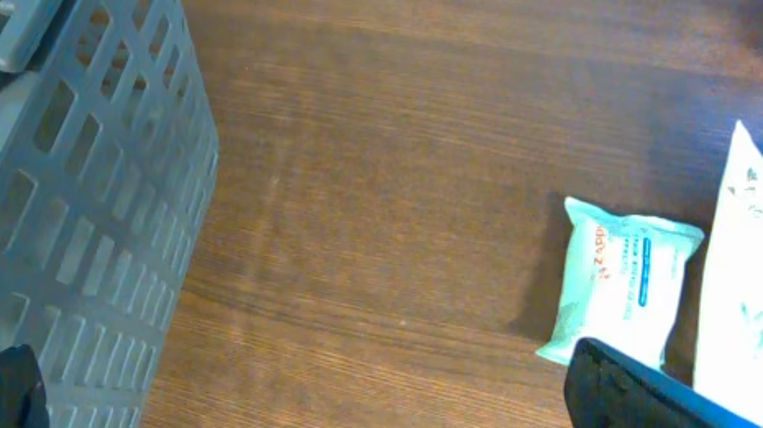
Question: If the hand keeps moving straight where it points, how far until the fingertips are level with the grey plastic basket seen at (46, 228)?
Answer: 8.9 centimeters

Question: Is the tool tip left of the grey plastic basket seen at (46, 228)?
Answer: No

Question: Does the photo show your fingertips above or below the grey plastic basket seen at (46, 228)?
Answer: Below

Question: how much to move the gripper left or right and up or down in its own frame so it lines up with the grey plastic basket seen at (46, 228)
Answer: Left 9.1 centimeters / down 2.4 centimeters

